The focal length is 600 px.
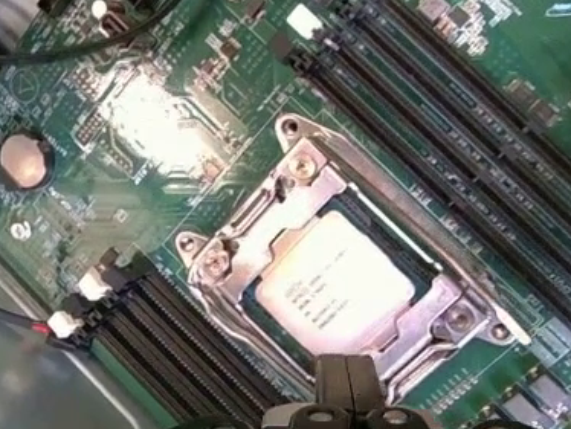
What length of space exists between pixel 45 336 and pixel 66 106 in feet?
0.29

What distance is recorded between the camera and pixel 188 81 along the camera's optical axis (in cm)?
20.6

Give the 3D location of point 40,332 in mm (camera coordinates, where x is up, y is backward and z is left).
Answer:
(-45, -229, 93)

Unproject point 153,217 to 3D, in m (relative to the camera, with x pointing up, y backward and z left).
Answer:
(-0.001, -0.218, 0.048)

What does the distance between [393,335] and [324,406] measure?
86 mm

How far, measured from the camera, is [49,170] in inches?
8.78

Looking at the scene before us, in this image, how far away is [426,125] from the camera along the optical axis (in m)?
0.18

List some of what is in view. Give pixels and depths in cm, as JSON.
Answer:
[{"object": "green board", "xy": [177, 125], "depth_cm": 21.0}, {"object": "socket", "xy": [347, 269], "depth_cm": 19.4}]

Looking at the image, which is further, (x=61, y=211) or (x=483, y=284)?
(x=61, y=211)

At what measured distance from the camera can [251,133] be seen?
0.20 m

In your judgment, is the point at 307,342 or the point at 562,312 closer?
the point at 562,312

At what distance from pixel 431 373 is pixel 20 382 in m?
0.14

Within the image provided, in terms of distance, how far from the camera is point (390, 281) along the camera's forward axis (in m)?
0.19

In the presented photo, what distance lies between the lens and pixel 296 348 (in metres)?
0.21

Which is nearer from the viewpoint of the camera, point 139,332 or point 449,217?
point 449,217

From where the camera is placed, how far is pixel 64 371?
226 mm

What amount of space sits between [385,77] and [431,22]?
2.1 centimetres

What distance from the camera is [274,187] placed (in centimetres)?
19.8
